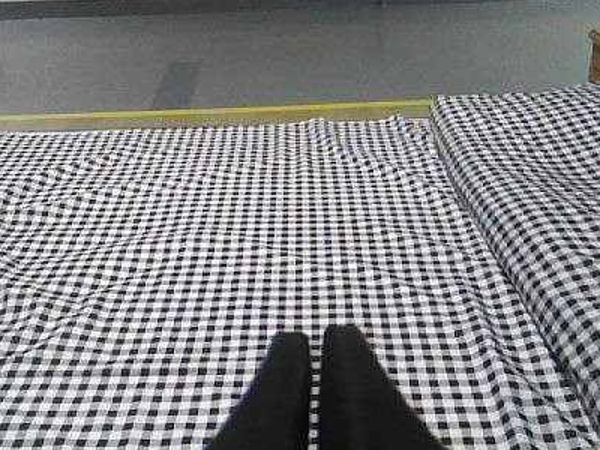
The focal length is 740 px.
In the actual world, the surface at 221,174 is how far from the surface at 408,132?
about 37 cm

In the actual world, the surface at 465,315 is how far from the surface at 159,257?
about 43 cm

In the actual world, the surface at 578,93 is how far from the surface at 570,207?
about 44 cm

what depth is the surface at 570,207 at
about 97 cm

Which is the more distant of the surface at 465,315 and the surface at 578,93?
the surface at 578,93

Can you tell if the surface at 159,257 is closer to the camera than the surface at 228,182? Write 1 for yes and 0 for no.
1

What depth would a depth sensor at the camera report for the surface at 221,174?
about 128 cm

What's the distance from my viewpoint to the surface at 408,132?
about 140 cm

